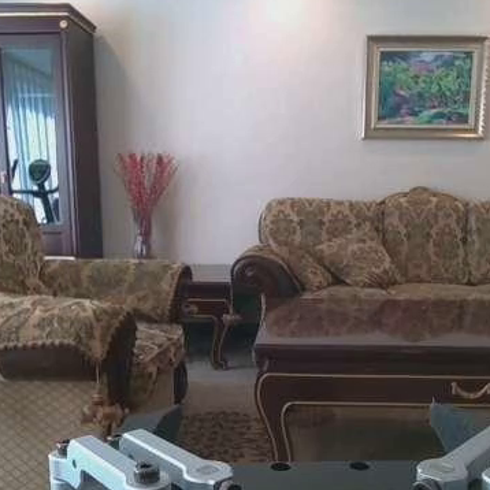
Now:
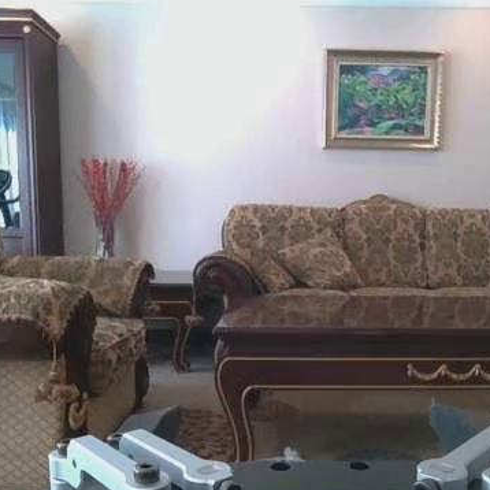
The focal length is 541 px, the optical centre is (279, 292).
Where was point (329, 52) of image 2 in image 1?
[369, 39]
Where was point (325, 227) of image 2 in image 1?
[363, 222]
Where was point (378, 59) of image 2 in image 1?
[421, 45]
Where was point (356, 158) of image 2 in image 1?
[396, 148]
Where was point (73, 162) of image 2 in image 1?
[110, 155]
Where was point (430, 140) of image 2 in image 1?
[474, 129]
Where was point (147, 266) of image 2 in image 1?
[184, 268]
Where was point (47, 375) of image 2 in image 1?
[90, 396]
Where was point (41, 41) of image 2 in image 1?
[78, 35]
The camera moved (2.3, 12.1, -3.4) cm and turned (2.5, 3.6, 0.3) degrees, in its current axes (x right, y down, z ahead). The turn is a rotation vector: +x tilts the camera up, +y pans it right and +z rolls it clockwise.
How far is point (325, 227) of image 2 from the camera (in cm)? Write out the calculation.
Match in image 1: (363, 222)
Lens distortion: small
Without the rotation = (363, 222) rotated by (-2.5, -3.6, -0.3) degrees = (328, 246)
Parallax in y = 246 − 227 = 19 px
Pixels from centre = 246 − 292 = -46 px
Depth = (focal length × move down − pixels from centre × move ahead) / parallax = (541 × 12.1 − (-46) × (-3.4)) / 19 = (6546.1 − 156.4) / 19 = 6389.7 / 19 = 336.3 cm
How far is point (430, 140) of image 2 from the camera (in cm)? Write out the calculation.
Match in image 1: (474, 129)
Lens distortion: small
Without the rotation = (474, 129) rotated by (-2.5, -3.6, -0.3) degrees = (434, 157)
Parallax in y = 157 − 140 = 17 px
Pixels from centre = 157 − 292 = -135 px
Depth = (focal length × move down − pixels from centre × move ahead) / parallax = (541 × 12.1 − (-135) × (-3.4)) / 17 = (6546.1 − 459) / 17 = 6087.1 / 17 = 358.1 cm
